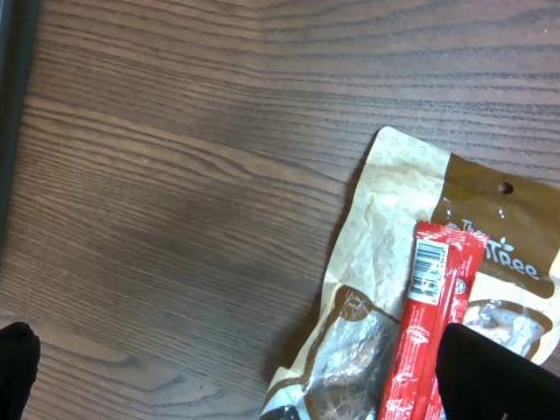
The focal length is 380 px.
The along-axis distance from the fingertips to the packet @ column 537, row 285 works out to 0.10m.
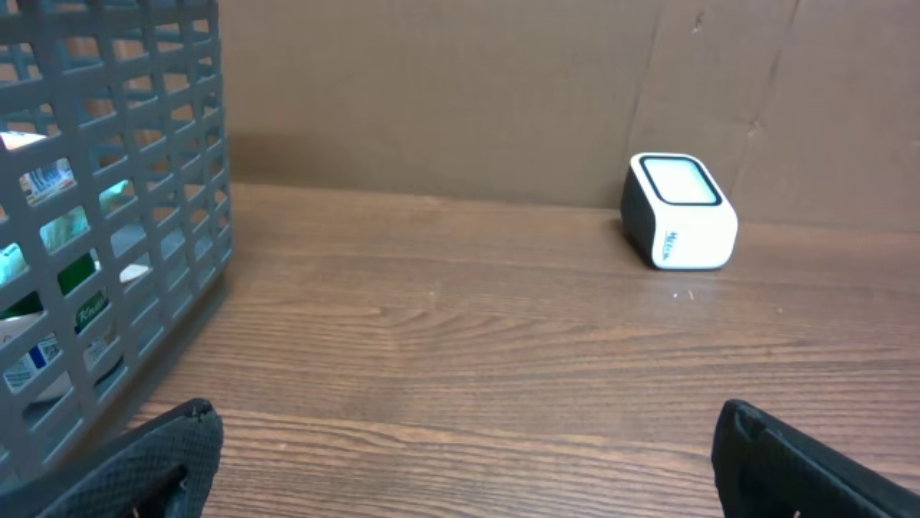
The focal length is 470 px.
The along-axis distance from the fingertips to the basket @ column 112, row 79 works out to 0.17m.
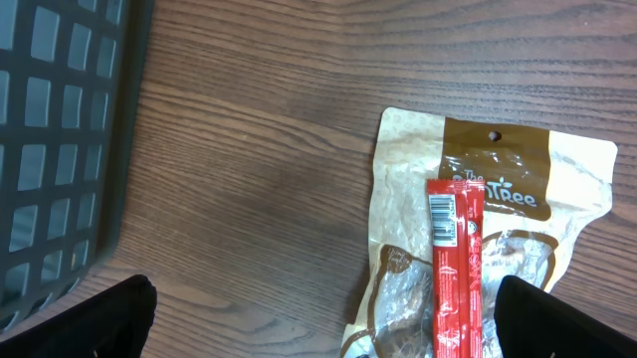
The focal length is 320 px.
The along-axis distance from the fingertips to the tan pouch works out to 0.12m.
